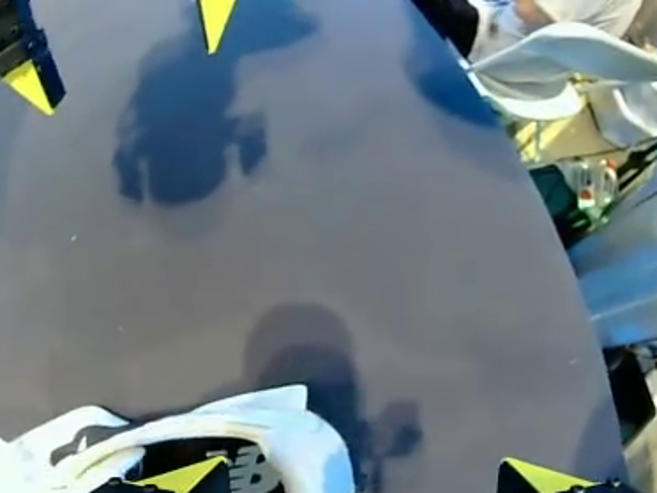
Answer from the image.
camera range to pixel (331, 377)	234 millimetres
pixel (619, 258) camera depth	480 millimetres
camera-to-pixel (514, 99) distance	884 millimetres
